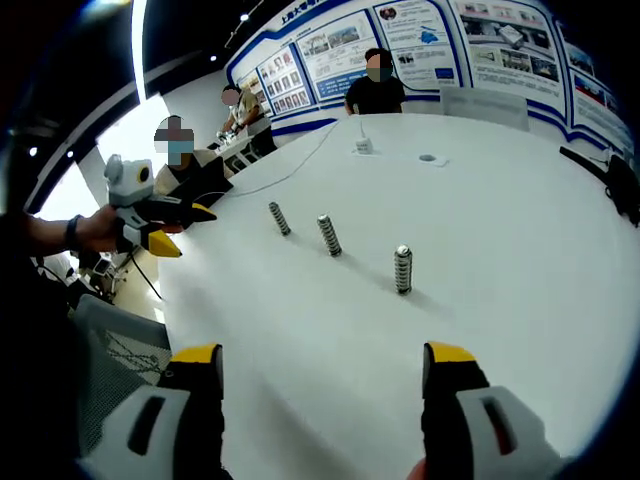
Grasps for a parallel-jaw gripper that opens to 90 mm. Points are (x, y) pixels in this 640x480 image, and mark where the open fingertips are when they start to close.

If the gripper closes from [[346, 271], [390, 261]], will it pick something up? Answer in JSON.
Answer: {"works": false, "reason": "finger_hits_object"}

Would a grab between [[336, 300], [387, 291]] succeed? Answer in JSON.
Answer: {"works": false, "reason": "misses"}

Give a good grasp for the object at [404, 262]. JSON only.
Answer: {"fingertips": [[381, 279], [424, 265]]}

